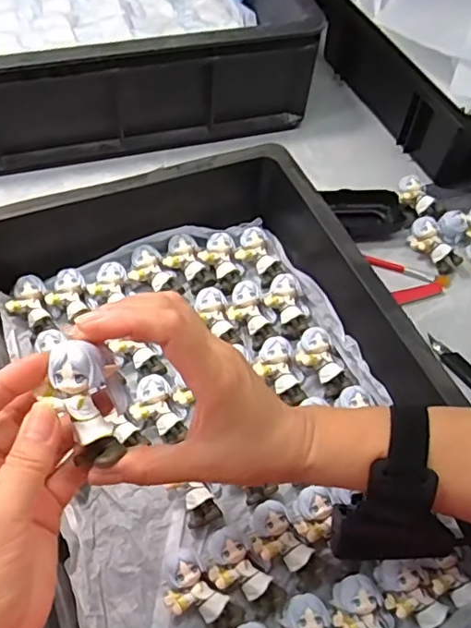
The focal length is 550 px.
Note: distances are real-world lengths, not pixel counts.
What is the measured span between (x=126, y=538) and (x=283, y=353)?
19.8 cm

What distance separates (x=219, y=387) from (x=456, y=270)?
1.285 ft

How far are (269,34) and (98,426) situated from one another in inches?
19.14

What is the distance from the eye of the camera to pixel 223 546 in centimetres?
37.2

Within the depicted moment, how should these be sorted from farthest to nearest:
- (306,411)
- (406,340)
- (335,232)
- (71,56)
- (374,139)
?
(374,139) > (71,56) > (335,232) > (406,340) > (306,411)

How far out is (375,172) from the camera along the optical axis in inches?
26.53

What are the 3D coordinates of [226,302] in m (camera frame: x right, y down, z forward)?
(-0.009, -0.009, 0.512)

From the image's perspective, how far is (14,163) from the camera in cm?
61.9

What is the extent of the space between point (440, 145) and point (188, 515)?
474 mm

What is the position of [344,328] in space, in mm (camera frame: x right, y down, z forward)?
(95, 14, 485)

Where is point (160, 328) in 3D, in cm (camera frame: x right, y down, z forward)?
(-3.5, 0.7, 25.3)

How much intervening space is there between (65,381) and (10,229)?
0.940 feet

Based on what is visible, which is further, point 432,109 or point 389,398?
point 432,109

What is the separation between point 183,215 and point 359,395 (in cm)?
27.1

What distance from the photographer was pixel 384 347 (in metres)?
0.442

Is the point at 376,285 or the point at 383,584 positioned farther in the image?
the point at 376,285

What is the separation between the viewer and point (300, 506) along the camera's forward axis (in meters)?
0.399

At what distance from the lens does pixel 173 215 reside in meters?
0.596

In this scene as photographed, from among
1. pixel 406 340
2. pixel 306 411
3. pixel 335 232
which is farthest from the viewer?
pixel 335 232

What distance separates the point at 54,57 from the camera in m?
0.552

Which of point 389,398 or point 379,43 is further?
point 379,43

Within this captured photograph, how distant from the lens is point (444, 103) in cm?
60.3

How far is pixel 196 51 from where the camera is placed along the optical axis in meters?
0.586
